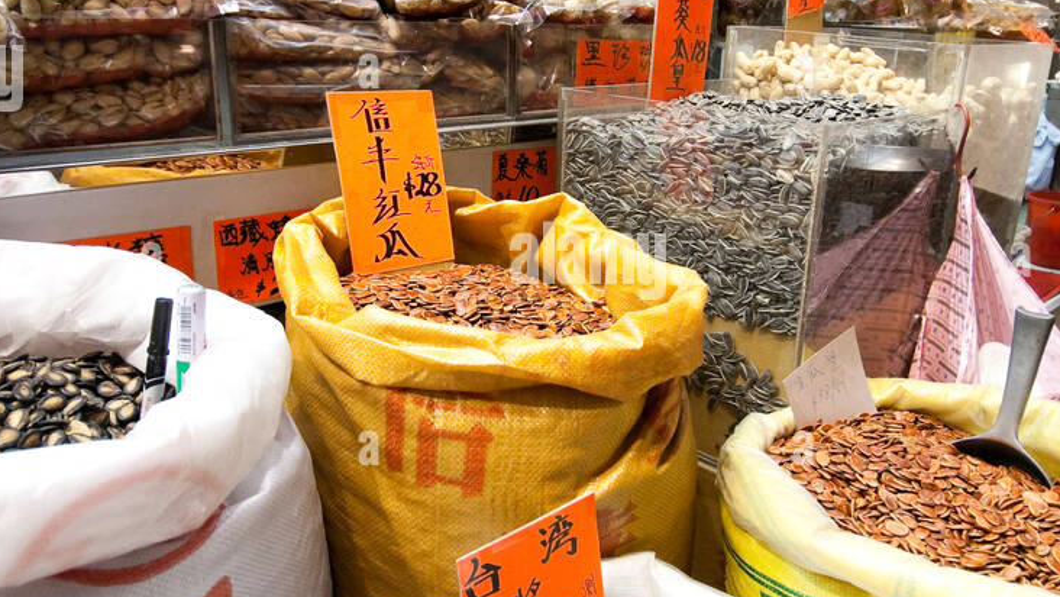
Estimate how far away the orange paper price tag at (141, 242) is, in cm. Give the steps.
Opposite edges: (72, 242), (195, 275)
True size: about 16.2 cm
Apparent size = sqrt((195 - 72)^2 + (275 - 242)^2) = 127 px
Focal length: about 890 px
Distance = focal length * true size / apparent size = 890 * 16.2 / 127 = 113.5 cm
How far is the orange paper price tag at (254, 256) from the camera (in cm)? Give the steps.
Opposite edges: (257, 214), (257, 304)
True size: about 12.5 cm
Apparent size = 304 - 214 = 90 px
Distance = focal length * true size / apparent size = 890 * 12.5 / 90 = 123.6 cm
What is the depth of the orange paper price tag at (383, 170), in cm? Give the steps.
Opposite edges: (377, 90), (404, 269)
True size: about 24.3 cm
Apparent size = sqrt((404 - 377)^2 + (269 - 90)^2) = 181 px
Distance = focal length * true size / apparent size = 890 * 24.3 / 181 = 119.5 cm
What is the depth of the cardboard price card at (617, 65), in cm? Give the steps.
Opposite edges: (575, 62), (649, 64)
True size: about 13.8 cm
Apparent size = sqrt((649 - 575)^2 + (64 - 62)^2) = 74 px
Distance = focal length * true size / apparent size = 890 * 13.8 / 74 = 166.0 cm
